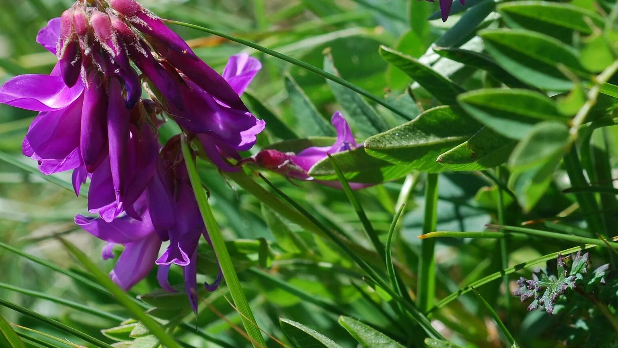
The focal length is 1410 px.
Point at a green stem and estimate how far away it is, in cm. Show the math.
Position in the image: (428, 245)
Opposite edges: (424, 311), (432, 174)
Size in the image = √((432 - 424)² + (311 - 174)²) = 137 px
Actual size ≈ 2.3 cm
Distance from the camera = focal length × actual size / size in the image = 1410 × 2.3 / 137 = 23.7 cm
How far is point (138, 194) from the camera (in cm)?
21.3
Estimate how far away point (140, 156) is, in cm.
21.4
